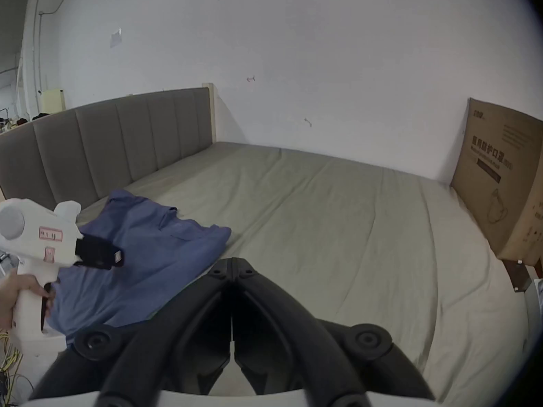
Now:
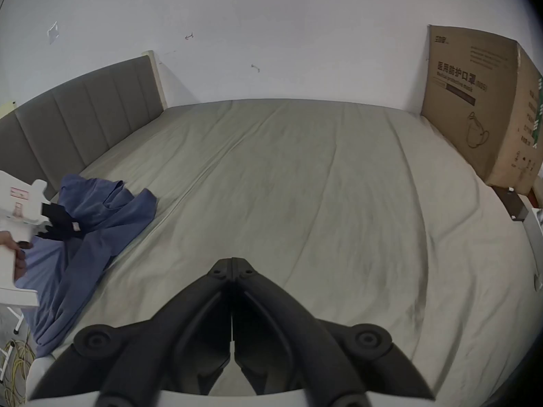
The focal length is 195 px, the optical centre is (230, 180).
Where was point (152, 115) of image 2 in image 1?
[202, 146]
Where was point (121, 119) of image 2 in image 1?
[173, 144]
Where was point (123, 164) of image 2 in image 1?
[175, 191]
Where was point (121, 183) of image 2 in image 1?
[174, 210]
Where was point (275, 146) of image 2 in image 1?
[322, 207]
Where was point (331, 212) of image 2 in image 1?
[366, 277]
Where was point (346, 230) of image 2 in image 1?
[376, 294]
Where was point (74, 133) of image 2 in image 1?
[128, 147]
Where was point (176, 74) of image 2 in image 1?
[231, 111]
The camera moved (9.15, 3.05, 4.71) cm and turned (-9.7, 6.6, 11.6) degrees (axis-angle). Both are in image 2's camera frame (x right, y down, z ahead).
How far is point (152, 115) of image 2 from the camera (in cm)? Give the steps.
In image 1: (202, 146)
Lens distortion: too large to triangulate
Estimated depth ≈ 100.4 cm
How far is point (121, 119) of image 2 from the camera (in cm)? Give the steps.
In image 1: (173, 144)
Lens distortion: too large to triangulate
Estimated depth ≈ 80.7 cm
